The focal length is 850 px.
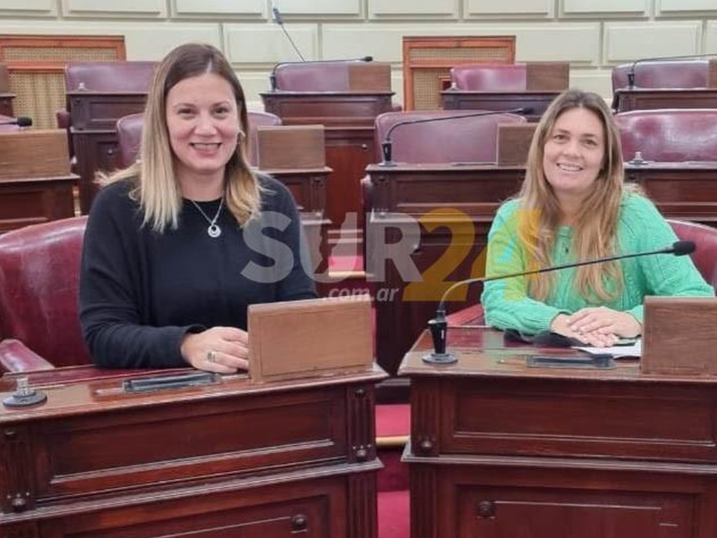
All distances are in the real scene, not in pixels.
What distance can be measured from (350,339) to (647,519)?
523 mm

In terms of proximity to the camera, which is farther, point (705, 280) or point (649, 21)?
point (649, 21)

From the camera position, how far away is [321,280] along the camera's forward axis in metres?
2.75

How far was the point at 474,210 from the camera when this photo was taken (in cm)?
256

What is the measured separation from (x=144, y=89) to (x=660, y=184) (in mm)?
2843

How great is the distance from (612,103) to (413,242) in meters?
2.96

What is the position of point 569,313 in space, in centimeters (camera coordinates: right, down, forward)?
(39, 8, 155)

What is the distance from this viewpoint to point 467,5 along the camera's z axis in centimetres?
615

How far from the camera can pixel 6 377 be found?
1288 millimetres

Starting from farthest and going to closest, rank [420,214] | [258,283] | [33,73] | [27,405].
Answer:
1. [33,73]
2. [420,214]
3. [258,283]
4. [27,405]

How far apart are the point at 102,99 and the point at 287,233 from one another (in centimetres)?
282

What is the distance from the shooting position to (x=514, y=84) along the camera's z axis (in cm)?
442

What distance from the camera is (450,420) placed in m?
1.28

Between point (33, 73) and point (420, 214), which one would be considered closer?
point (420, 214)

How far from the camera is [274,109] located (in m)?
4.09

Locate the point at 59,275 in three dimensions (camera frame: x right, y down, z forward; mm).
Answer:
(-602, 12, 1731)

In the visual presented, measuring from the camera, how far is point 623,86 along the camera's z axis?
481 cm

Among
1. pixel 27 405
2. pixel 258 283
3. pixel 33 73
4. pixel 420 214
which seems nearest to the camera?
pixel 27 405

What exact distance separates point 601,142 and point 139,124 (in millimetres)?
1958

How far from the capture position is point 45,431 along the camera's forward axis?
3.69ft

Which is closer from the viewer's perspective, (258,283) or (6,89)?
(258,283)

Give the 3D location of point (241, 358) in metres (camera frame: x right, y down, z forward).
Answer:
(-0.17, 0.13, 1.26)

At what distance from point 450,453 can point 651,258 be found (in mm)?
603
